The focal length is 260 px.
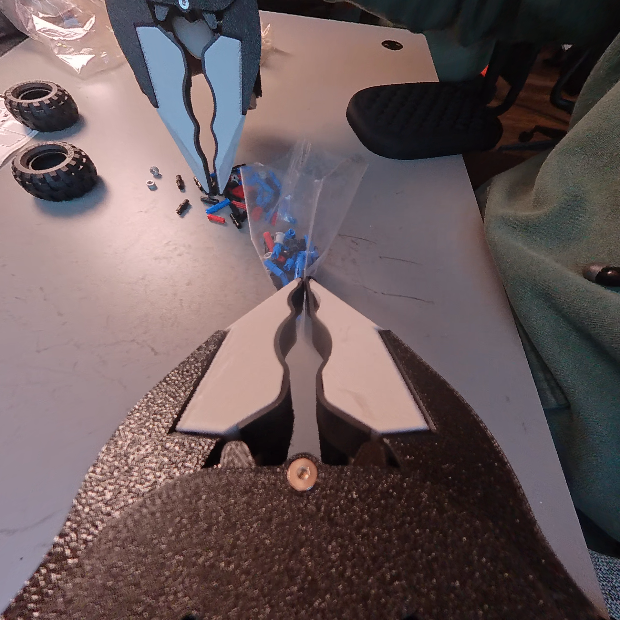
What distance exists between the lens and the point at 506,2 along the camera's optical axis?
24.7 centimetres

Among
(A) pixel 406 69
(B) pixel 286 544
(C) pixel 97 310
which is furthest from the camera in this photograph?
(A) pixel 406 69

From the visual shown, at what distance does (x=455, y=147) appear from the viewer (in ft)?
0.968

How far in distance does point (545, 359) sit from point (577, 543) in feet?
0.335

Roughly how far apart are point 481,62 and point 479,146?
396 millimetres

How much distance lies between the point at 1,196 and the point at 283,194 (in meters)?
0.244

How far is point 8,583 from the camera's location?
120mm

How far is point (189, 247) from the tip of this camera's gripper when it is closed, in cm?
12.6

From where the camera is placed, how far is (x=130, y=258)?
208 mm

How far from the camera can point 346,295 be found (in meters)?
0.206

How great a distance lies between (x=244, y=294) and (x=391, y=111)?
0.277m

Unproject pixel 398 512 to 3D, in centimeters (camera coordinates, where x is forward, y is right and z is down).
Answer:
(4.7, 1.6, 3.7)

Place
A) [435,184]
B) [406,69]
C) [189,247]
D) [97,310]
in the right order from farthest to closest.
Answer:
[406,69]
[435,184]
[189,247]
[97,310]

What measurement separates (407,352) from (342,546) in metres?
0.058

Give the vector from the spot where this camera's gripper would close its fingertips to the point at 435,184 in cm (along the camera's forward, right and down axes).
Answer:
(12.5, 13.4, -11.9)

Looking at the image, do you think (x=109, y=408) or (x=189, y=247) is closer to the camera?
(x=109, y=408)

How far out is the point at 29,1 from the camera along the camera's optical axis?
30.6cm

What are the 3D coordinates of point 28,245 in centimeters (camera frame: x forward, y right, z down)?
(20.6, -22.3, -5.1)

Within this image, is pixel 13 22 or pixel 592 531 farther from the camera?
pixel 13 22

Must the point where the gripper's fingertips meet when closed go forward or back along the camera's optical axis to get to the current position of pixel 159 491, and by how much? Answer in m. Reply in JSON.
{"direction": "back", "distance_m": 0.101}

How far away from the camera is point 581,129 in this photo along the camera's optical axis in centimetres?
19.4

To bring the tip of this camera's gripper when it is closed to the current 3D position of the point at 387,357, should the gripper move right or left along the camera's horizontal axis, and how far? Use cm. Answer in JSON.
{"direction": "right", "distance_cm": 2.6}

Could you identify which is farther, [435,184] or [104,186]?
[435,184]

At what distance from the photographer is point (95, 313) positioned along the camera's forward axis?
184mm

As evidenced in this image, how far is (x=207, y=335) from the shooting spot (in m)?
0.183

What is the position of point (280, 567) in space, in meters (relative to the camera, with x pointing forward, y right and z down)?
(0.041, -0.005, 0.040)

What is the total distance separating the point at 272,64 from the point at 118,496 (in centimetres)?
50.7
